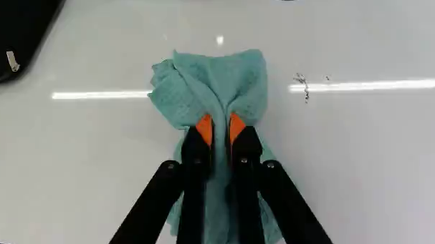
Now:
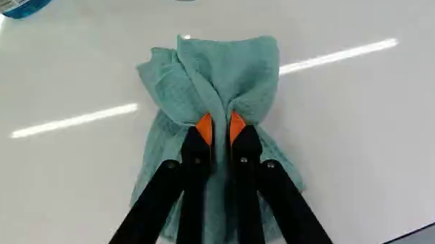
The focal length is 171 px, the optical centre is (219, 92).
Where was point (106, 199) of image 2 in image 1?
hidden
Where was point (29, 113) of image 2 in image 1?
[138, 70]
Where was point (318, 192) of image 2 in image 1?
[406, 190]
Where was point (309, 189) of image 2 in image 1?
[397, 186]
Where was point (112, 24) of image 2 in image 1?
[213, 9]
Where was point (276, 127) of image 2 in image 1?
[369, 126]
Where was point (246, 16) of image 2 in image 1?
[342, 23]
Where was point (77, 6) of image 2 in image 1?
out of view
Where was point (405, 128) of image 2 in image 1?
out of view
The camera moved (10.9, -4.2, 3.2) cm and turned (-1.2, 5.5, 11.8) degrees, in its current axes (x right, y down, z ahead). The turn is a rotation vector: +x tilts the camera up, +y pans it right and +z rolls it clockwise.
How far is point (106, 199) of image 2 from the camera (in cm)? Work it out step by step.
Same point in image 1: hidden, so can't triangulate
Estimated depth ~ 19.3 cm
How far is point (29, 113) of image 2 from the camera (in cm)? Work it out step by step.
Same point in image 1: (138, 70)
Lens distortion: too large to triangulate
Estimated depth ~ 24.4 cm
